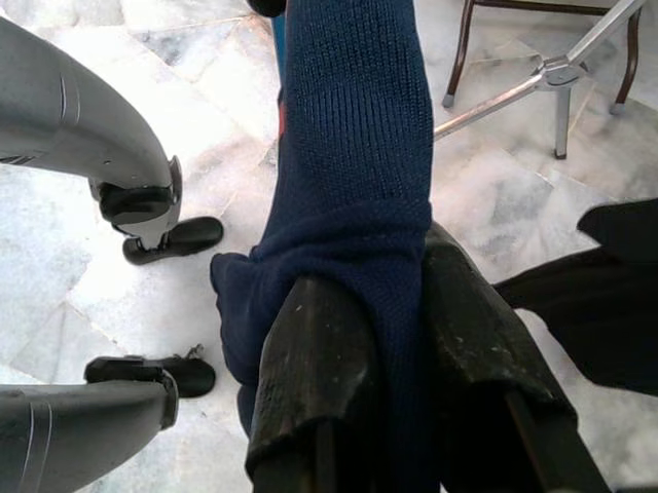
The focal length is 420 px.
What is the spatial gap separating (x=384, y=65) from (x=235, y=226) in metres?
0.772

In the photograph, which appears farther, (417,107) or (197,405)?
(197,405)

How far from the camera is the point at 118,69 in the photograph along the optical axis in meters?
0.901

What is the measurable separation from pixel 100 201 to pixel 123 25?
0.711 m

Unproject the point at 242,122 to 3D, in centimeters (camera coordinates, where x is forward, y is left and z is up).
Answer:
(89.6, 19.3, 26.0)

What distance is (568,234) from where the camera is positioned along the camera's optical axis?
928mm

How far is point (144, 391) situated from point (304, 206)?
1.270ft

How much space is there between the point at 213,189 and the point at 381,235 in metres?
0.824

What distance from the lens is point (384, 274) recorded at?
0.213 ft

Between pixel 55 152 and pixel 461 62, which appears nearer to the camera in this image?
pixel 55 152

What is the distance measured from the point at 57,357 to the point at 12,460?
545 millimetres

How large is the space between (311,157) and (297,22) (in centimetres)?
3.3

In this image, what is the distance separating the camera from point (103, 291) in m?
0.749

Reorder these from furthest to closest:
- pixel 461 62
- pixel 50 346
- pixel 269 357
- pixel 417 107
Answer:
pixel 461 62
pixel 50 346
pixel 417 107
pixel 269 357

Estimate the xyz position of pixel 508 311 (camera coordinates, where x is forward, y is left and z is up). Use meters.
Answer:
(0.061, -0.026, -0.010)

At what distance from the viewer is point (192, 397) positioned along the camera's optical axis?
72.3 cm

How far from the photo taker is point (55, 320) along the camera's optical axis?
0.727 m

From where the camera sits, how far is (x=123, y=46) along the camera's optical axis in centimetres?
91.9

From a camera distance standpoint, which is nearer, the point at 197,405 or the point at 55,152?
the point at 55,152

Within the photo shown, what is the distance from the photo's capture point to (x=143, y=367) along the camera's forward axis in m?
0.434

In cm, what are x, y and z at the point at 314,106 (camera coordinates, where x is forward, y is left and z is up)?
(8.3, 0.3, 2.7)

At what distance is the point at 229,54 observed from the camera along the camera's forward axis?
0.941 metres

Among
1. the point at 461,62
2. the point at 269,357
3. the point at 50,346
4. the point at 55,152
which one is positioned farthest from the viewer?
the point at 461,62
